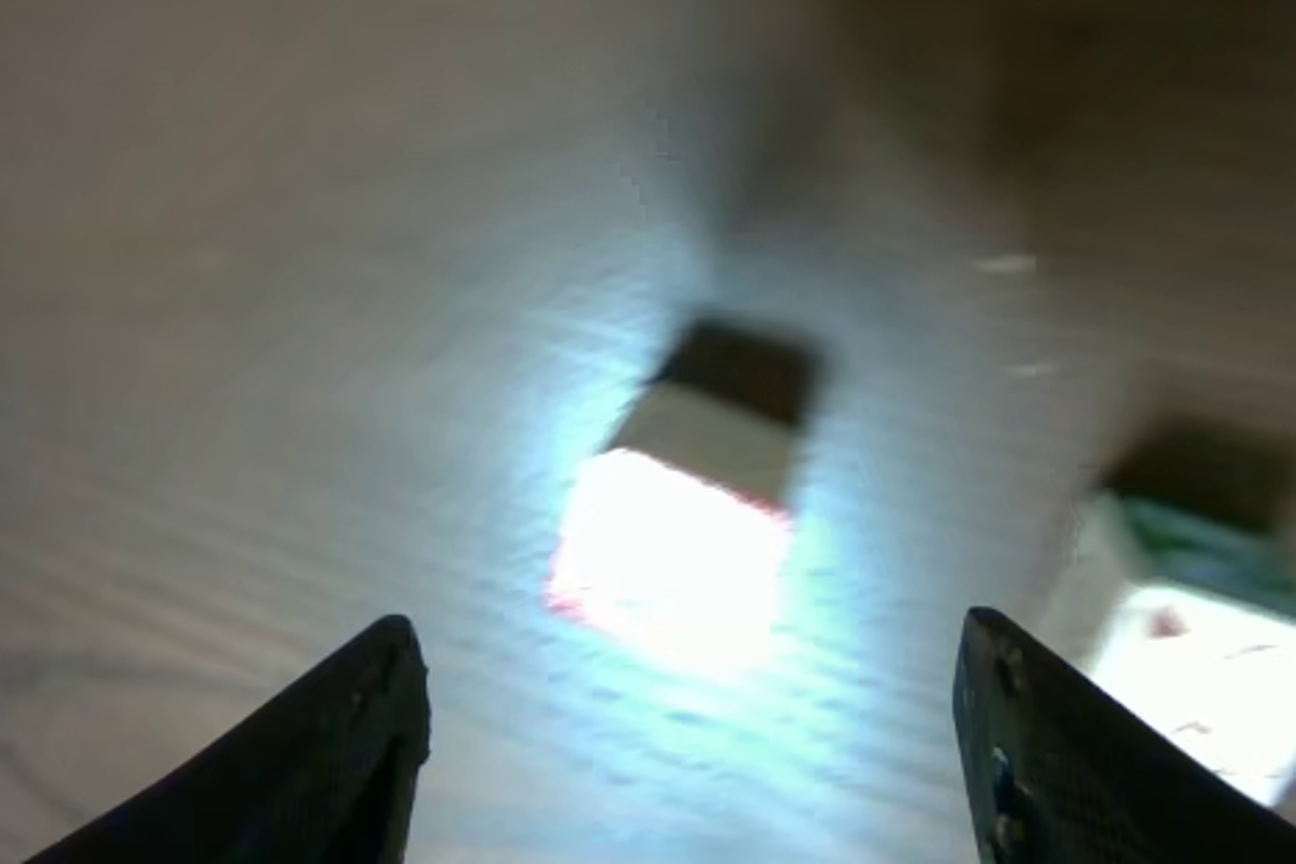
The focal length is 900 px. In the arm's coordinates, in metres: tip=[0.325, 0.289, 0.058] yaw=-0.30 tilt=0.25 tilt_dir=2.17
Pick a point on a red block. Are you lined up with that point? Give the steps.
Red block: pixel (696, 502)
Going straight down, the gripper lands at: (724, 535)
Offset right in the picture ≈ -0.005 m
Offset up in the picture ≈ 0.005 m
Picture right, in the arm's axes = (cos(yaw), sin(yaw)) = (cos(-0.30), sin(-0.30)) = (0.955, -0.296)
Picture up, in the arm's axes = (-sin(yaw), cos(yaw)) = (0.296, 0.955)
Move = offset right × picture right + offset up × picture up = -0.005 × (0.955, -0.296) + 0.005 × (0.296, 0.955) = (-0.003, 0.006) m
Goal = tip + move = (0.325, 0.289) + (-0.003, 0.006) = (0.322, 0.295) m
Length of the move = √((-0.003)² + 0.006²) = 0.007 m
Lined up (within 0.02 m)? 0.007 < 0.02, so yes
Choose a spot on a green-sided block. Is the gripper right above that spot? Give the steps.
Green-sided block: pixel (1208, 621)
Going straight down, the gripper lands at: (724, 535)
Offset right in the picture ≈ 0.066 m
Offset up in the picture ≈ -0.006 m
Picture right, in the arm's axes = (cos(yaw), sin(yaw)) = (cos(-0.30), sin(-0.30)) = (0.955, -0.296)
Picture up, in the arm's axes = (-sin(yaw), cos(yaw)) = (0.296, 0.955)
Move = offset right × picture right + offset up × picture up = 0.066 × (0.955, -0.296) + (-0.006) × (0.296, 0.955) = (0.061, -0.025) m
Goal = tip + move = (0.325, 0.289) + (0.061, -0.025) = (0.386, 0.264) m
Length of the move = √(0.061² + (-0.025)²) = 0.066 m
Lined up (within 0.02 m)? 0.066 ≥ 0.02, so no
